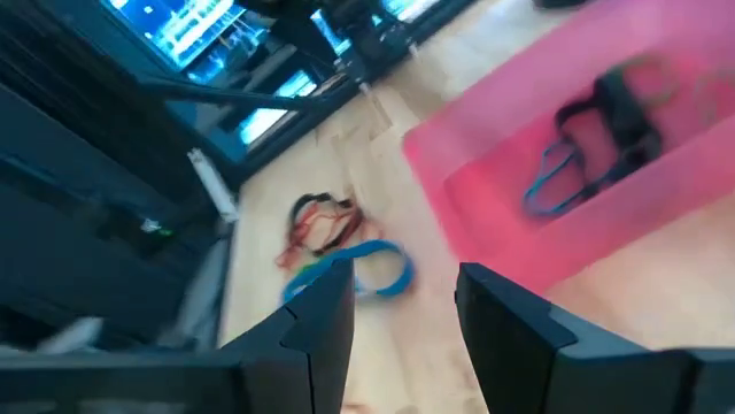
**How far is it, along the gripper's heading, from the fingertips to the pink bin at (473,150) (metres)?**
0.288 m.

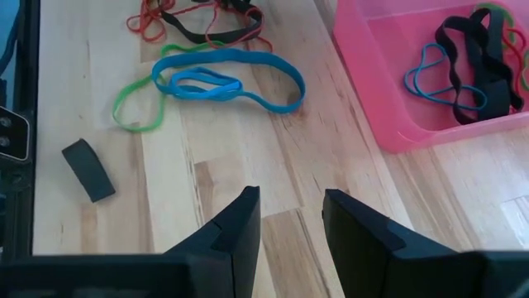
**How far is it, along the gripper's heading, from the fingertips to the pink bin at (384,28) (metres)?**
0.252 m.

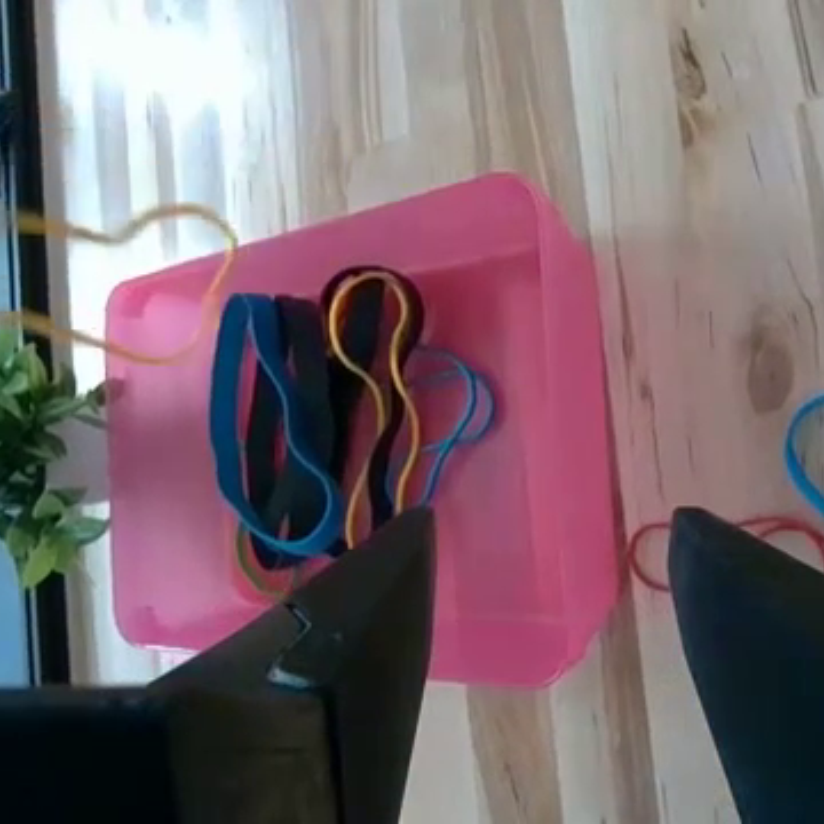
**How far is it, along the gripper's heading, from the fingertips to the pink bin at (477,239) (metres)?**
0.238 m.

